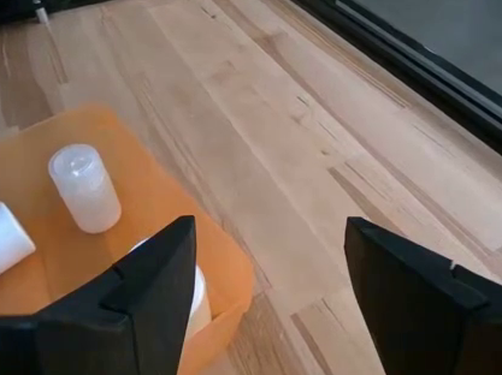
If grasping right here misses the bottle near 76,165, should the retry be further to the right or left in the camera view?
left

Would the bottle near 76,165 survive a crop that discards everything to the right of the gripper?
yes

